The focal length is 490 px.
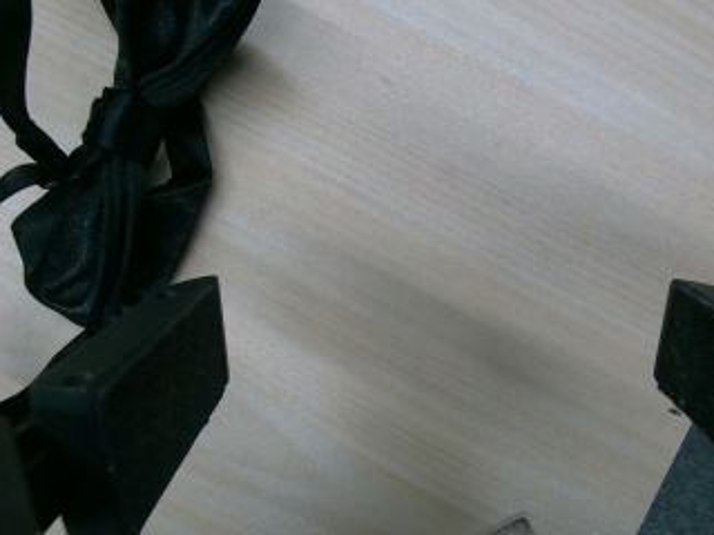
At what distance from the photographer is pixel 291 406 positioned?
0.146m

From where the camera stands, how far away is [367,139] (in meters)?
0.144

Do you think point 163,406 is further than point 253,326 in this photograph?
No

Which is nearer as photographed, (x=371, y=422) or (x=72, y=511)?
(x=72, y=511)

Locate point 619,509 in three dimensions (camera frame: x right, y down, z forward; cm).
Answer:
(7.6, 7.1, 13.4)

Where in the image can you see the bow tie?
[110,168]

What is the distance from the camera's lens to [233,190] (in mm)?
149

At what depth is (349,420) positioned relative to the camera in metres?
0.144

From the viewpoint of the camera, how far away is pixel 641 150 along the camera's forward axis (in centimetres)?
13.5

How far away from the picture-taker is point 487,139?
140mm

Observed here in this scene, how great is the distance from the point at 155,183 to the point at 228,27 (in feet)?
0.168

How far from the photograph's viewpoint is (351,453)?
5.65 inches

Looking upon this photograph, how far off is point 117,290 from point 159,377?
76 millimetres

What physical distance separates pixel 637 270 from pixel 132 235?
141mm

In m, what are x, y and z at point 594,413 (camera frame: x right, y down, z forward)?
(0.069, 0.043, 0.135)

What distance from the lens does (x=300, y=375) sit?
0.145 metres

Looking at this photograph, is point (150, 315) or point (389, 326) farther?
point (389, 326)

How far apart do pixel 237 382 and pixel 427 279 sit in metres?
0.064
